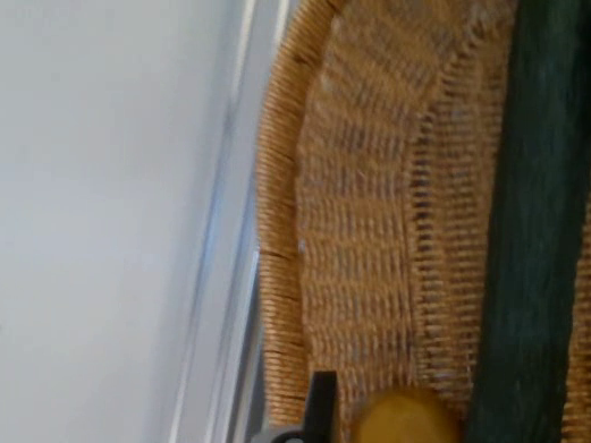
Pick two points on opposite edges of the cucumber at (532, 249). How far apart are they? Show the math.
True size ~ 3.6 cm
Edge pixels: (489, 244), (579, 255)
Size in pixels = sqrt((579 - 489)**2 + (255 - 244)**2) = 91 px
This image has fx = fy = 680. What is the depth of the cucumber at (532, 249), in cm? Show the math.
Distance = focal length * true size / size in pixels = 680 * 3.6 / 91 = 26.9 cm
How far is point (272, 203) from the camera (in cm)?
32.2
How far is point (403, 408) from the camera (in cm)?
29.1
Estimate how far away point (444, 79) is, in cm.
36.0
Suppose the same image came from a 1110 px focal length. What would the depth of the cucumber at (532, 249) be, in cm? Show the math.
Distance = focal length * true size / size in pixels = 1110 * 3.6 / 91 = 43.9 cm
